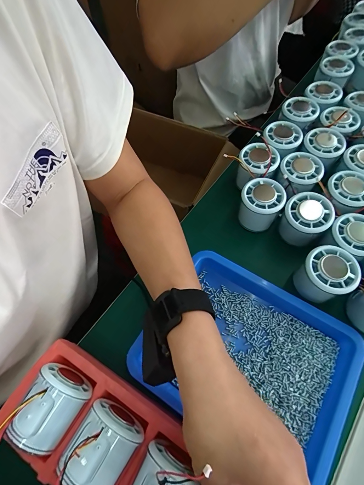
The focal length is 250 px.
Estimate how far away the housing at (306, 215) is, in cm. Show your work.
Edge pixels: (280, 219), (334, 219)
Real size ≈ 7.1 cm
Apparent size = 334 − 280 = 54 px
Distance from the camera = focal length × real size ÷ apparent size = 250 × 7.1 ÷ 54 = 32.9 cm
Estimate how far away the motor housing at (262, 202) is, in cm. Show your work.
Edge pixels: (261, 177), (261, 232)
Real size ≈ 7.7 cm
Apparent size = 232 − 177 = 55 px
Distance from the camera = focal length × real size ÷ apparent size = 250 × 7.7 ÷ 55 = 35.0 cm
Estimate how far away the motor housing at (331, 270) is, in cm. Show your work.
Edge pixels: (292, 277), (361, 277)
Real size ≈ 8.2 cm
Apparent size = 361 − 292 = 69 px
Distance from the camera = focal length × real size ÷ apparent size = 250 × 8.2 ÷ 69 = 29.7 cm
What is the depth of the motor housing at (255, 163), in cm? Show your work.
Edge pixels: (274, 148), (239, 189)
Real size ≈ 8.3 cm
Apparent size = √((274 − 239)² + (189 − 148)²) = 54 px
Distance from the camera = focal length × real size ÷ apparent size = 250 × 8.3 ÷ 54 = 38.4 cm
